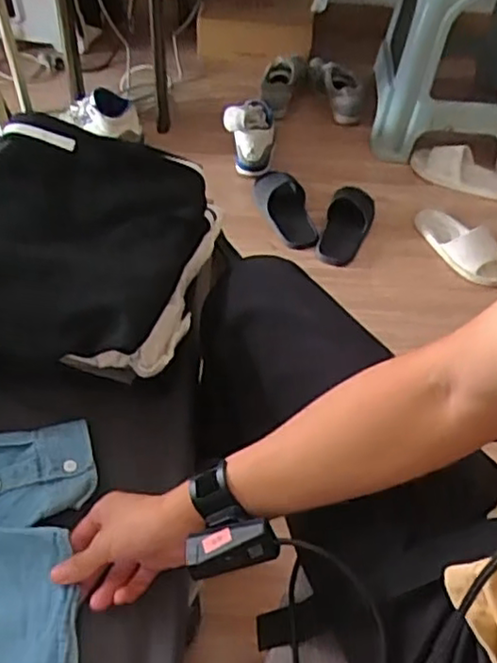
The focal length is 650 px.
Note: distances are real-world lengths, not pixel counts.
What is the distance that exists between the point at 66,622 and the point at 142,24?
7.130ft

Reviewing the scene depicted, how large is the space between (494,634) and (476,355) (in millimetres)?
169

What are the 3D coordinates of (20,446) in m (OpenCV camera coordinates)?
(-0.229, 0.116, 0.648)

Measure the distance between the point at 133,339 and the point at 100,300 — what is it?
0.056 meters

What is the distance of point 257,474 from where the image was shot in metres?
0.496

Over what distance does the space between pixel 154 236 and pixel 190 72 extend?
146.3cm

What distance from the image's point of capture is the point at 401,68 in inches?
59.25

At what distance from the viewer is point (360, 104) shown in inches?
68.58

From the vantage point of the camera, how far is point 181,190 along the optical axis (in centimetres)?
75.5

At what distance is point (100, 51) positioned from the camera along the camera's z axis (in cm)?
203.1

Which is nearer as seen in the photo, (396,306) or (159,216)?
(159,216)

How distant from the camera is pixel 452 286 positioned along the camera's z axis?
140.9cm

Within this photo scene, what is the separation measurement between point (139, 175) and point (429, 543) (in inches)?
19.73

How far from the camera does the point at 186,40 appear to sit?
2.257 m

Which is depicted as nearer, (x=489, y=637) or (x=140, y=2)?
(x=489, y=637)

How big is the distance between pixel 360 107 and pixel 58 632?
154.7 cm

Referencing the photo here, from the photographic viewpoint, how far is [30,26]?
82.07 inches

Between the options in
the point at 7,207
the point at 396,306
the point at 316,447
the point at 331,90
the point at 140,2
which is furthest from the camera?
the point at 140,2

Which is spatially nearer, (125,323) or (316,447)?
(316,447)

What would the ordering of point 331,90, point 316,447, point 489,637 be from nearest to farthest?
point 489,637, point 316,447, point 331,90

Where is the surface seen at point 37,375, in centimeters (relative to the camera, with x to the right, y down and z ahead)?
(-22.8, 4.8, 70.1)

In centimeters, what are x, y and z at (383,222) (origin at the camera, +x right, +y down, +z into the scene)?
(31.7, -25.5, 153.5)

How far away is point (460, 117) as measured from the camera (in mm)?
1591
